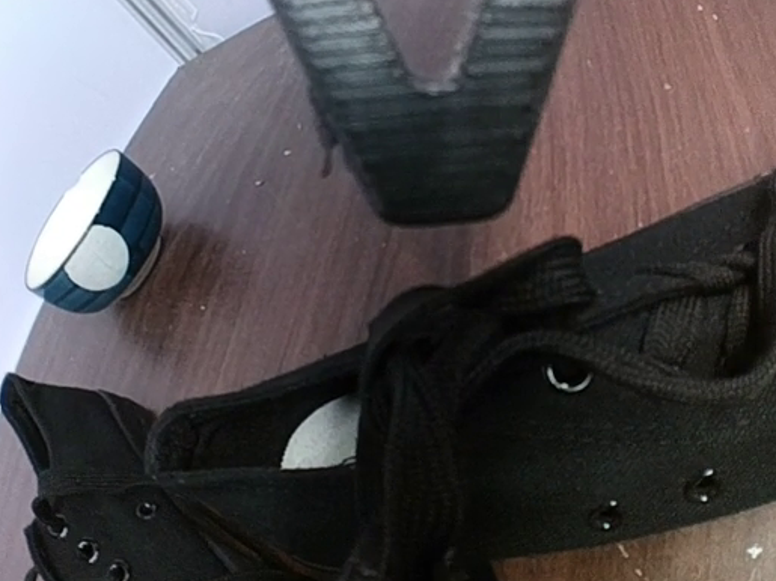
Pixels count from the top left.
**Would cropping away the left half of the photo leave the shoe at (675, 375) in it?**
Yes.

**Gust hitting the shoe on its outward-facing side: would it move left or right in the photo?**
Left.

